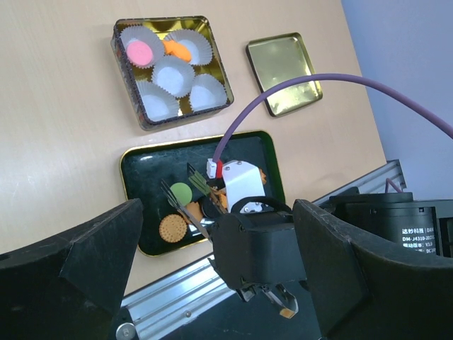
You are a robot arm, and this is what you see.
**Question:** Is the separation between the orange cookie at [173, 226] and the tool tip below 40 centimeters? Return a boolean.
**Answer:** true

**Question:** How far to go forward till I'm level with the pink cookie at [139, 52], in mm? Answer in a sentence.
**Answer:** Along the tool axis, the pink cookie at [139, 52] sits beyond the tool tip by 377 millimeters.

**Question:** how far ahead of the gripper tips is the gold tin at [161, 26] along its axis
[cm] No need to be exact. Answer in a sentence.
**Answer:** Counting only the direction the gripper points, the gold tin at [161, 26] is ahead of the jaw tips by 42 centimeters.

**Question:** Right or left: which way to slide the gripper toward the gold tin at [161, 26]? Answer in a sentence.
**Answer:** To reach the gold tin at [161, 26], the hand has to go left.

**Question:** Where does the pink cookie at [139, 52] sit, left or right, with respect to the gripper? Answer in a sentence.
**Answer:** Horizontally, the pink cookie at [139, 52] is offset from the gripper to the left.

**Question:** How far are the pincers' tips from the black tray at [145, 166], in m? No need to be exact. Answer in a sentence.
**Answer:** Distance from the claw tips to the black tray at [145, 166] is estimated at 0.35 meters.

